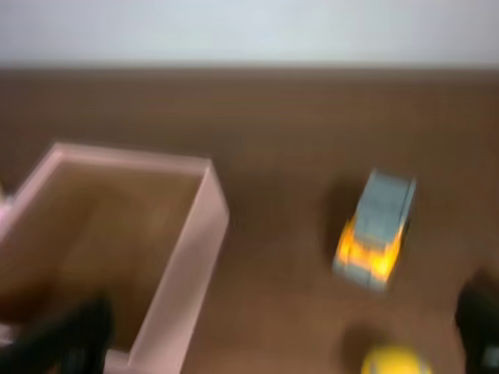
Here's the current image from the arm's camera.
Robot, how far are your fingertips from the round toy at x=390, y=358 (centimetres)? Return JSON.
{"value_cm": 22.1}
